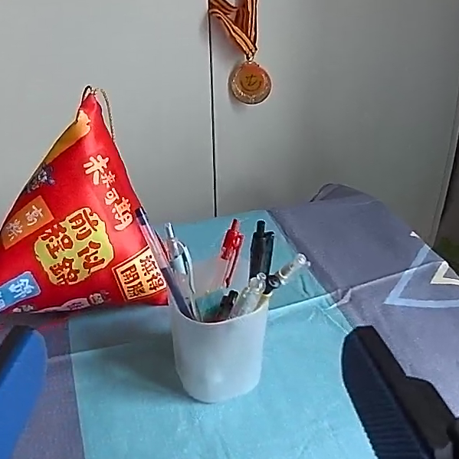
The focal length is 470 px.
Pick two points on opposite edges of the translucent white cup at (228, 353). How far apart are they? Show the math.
Real size ≈ 6.6 cm
Opposite edges: (174, 351), (263, 355)
Apparent size = √((263 - 174)² + (355 - 351)²) = 89 px
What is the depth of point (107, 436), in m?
0.321
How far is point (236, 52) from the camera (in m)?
0.683
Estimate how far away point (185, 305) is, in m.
0.328
